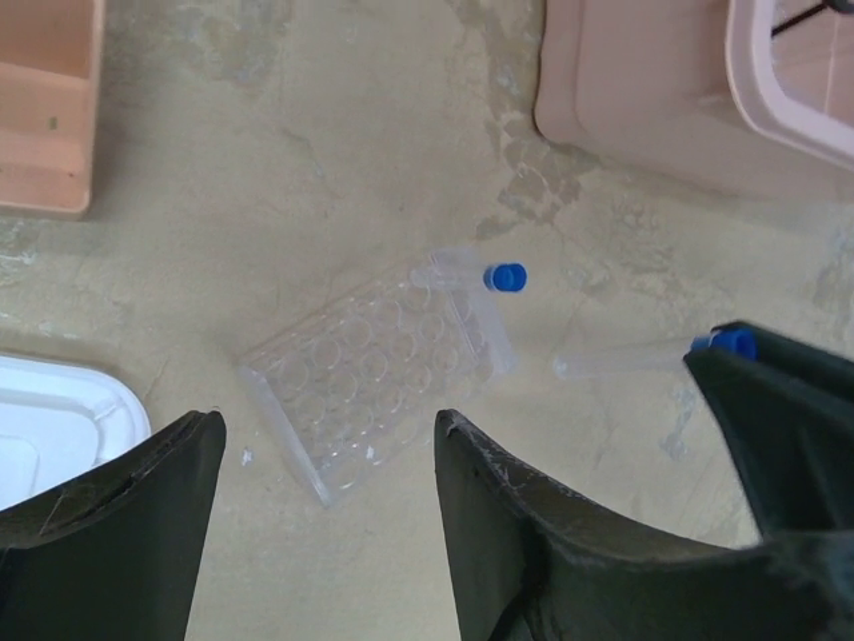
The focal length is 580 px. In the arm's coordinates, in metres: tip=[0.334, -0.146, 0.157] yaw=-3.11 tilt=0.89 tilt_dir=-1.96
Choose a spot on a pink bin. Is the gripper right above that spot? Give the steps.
Pink bin: pixel (765, 116)
Going straight down, the gripper lands at: (202, 365)
Error right in the image ~ 0.187 m
Error up in the image ~ 0.105 m
Image right, in the arm's axes = (cos(yaw), sin(yaw)) = (cos(-3.11), sin(-3.11)) = (-1.000, -0.032)
Image up, in the arm's axes = (-sin(yaw), cos(yaw)) = (0.032, -1.000)
Move = error right * image right + error up * image up = 0.187 * (-1.000, -0.032) + 0.105 * (0.032, -1.000) = (-0.184, -0.111) m
New position = tip + move = (0.334, -0.146) + (-0.184, -0.111) = (0.150, -0.257) m
Distance to move = sqrt((-0.184)**2 + (-0.111)**2) = 0.215 m
Lined up (within 0.02 m)? 0.215 >= 0.02, so no
